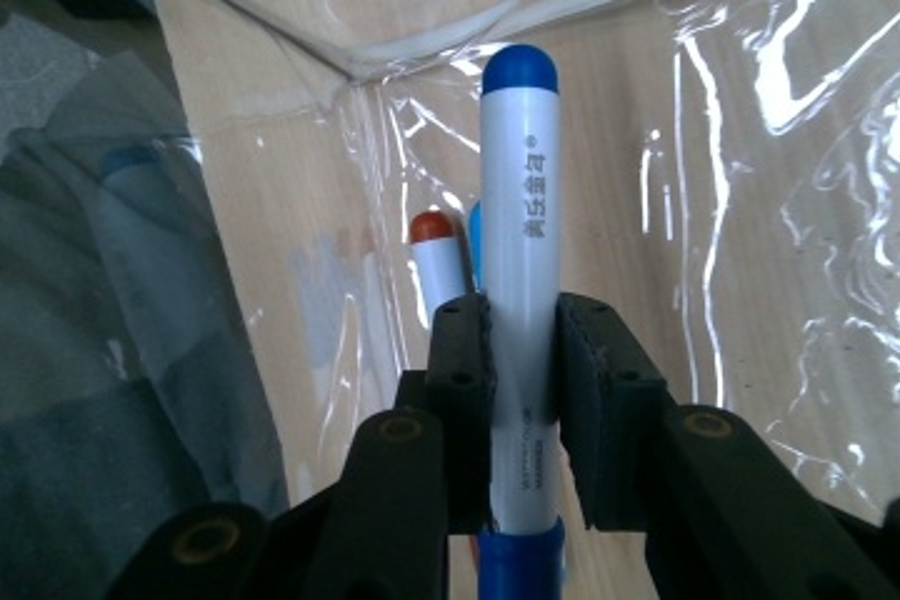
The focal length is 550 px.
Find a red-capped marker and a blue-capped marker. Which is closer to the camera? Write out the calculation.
Red-capped marker: at (433, 238), depth: about 17.8 cm
Blue-capped marker: at (521, 93), depth: about 10.0 cm
Compare the depths: 10.0 < 17.8
Closer to the camera: blue-capped marker
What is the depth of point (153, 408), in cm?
22.3
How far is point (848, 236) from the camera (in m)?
0.166
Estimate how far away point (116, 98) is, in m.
0.276
